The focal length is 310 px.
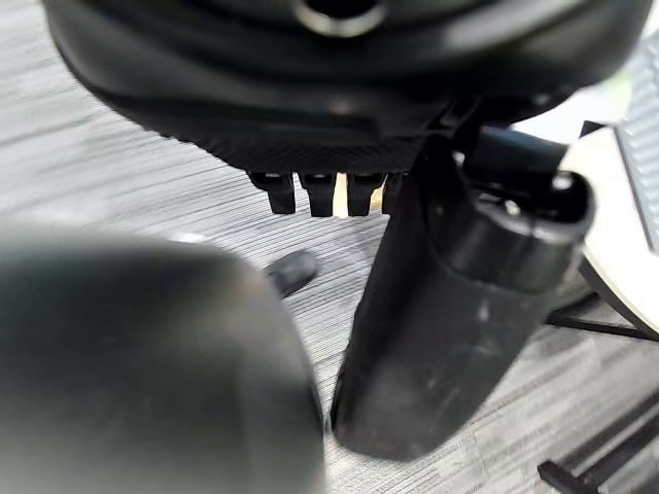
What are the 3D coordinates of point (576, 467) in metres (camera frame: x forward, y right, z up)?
(0.729, 0.540, -0.494)

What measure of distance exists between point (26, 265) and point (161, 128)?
11.7 cm

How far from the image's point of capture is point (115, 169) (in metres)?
0.557

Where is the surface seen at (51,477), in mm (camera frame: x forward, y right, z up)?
(76, -73, -55)

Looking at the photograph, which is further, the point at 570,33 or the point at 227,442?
the point at 227,442

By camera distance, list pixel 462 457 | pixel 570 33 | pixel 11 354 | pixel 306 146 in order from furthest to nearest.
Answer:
pixel 462 457 > pixel 11 354 > pixel 306 146 > pixel 570 33

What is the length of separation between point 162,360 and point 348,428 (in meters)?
0.079

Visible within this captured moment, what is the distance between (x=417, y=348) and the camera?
0.062 m

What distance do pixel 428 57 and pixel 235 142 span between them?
0.143 feet

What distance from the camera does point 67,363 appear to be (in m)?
0.104

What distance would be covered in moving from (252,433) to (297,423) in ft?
0.051

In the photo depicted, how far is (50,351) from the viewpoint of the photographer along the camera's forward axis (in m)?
0.104

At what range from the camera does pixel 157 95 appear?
51mm

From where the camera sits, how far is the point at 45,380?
0.321 feet

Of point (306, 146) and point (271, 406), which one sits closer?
point (306, 146)

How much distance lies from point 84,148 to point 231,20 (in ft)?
2.272

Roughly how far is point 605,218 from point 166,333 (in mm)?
394

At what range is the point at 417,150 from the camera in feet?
0.217

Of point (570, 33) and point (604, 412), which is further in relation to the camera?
point (604, 412)

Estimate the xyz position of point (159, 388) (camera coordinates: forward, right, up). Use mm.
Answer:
(111, -66, -47)

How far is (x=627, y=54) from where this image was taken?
46mm

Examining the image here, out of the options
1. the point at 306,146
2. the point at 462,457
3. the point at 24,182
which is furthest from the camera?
the point at 462,457

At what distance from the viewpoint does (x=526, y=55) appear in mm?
42
